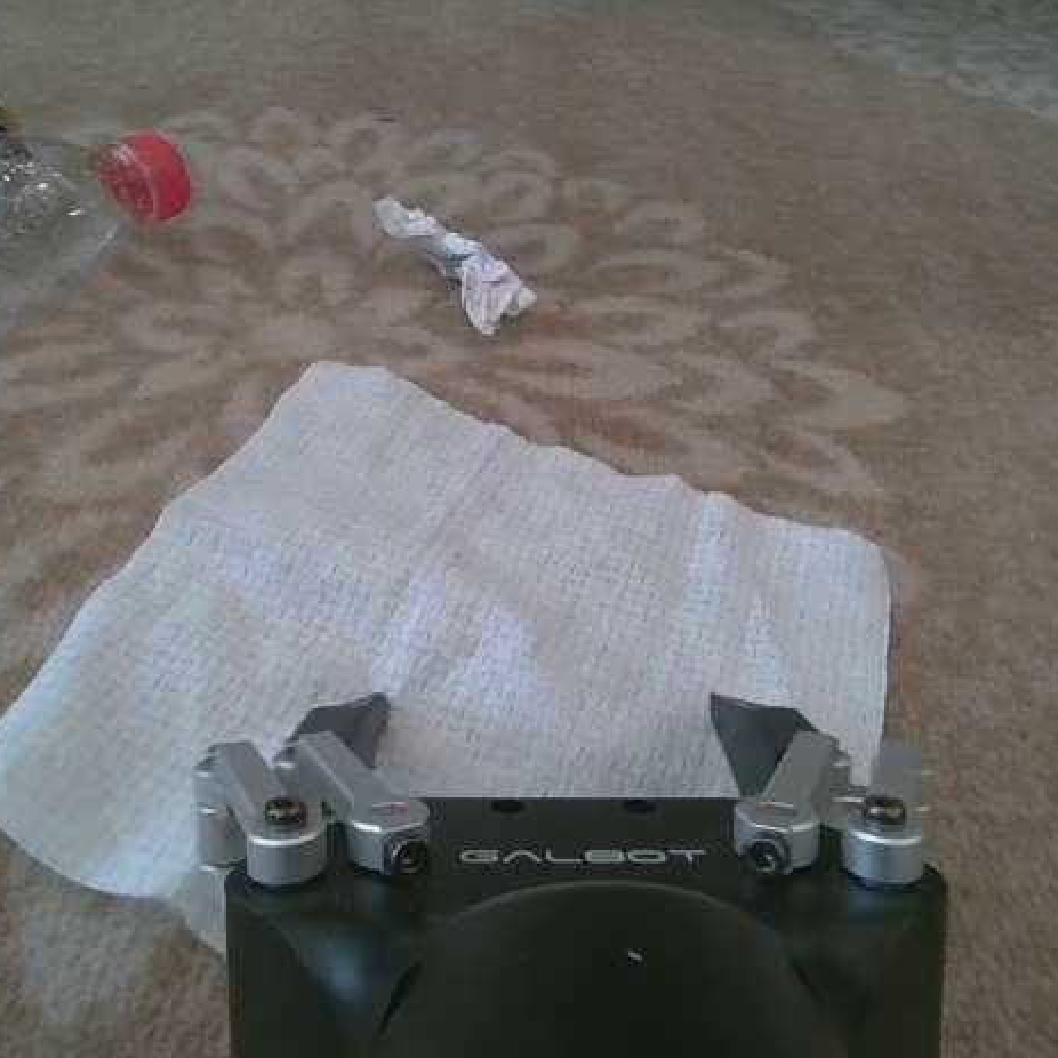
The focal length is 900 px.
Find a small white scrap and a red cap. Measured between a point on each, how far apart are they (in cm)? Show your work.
Small white scrap: pixel (490, 291), depth ≈ 35.1 cm
Red cap: pixel (145, 172), depth ≈ 33.4 cm
Offset in the image plane ≈ 13.5 cm
Depth offset = 35.1 - 33.4 = 1.7 cm
Total distance = sqrt(offset in the image plane^2 + depth offset^2) = sqrt(13.5^2 + 1.7^2) = 13.6 cm
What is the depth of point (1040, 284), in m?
0.433
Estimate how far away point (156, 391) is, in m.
0.300
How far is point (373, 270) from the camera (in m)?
0.372
